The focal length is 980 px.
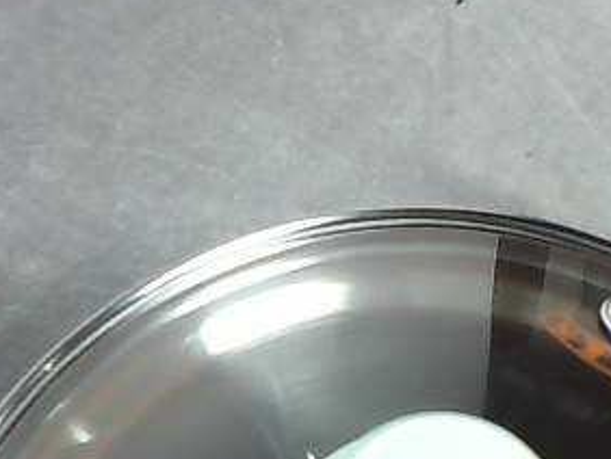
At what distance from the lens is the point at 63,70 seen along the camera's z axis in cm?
41.8

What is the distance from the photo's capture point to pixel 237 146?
15.53 inches

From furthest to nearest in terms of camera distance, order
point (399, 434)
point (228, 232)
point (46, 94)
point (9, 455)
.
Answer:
1. point (46, 94)
2. point (228, 232)
3. point (9, 455)
4. point (399, 434)

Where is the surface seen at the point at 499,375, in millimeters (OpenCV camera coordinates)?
(37, 28, 183)

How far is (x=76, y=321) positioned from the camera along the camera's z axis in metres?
0.349

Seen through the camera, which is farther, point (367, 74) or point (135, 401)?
point (367, 74)

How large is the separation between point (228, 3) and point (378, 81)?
76mm

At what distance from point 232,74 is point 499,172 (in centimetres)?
11.6

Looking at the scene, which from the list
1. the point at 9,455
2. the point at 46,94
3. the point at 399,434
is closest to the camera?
the point at 399,434

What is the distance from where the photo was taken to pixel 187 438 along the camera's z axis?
0.591ft

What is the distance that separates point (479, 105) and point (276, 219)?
0.331ft

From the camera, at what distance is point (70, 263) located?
36.4 centimetres

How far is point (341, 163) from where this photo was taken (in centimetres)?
38.9

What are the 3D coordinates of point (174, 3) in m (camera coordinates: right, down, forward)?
(-0.054, -0.095, 0.440)

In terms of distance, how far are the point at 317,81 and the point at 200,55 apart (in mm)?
49

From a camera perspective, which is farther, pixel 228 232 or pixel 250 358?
pixel 228 232

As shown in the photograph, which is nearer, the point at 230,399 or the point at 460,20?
the point at 230,399

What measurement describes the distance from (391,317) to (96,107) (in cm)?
24.8

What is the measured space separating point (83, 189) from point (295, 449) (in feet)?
0.721

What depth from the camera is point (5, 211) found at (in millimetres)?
377

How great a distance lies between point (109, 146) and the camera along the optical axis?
0.395 m

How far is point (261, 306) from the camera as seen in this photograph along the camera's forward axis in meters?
0.185

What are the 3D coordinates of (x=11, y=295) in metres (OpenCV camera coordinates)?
(-0.100, 0.024, 0.356)
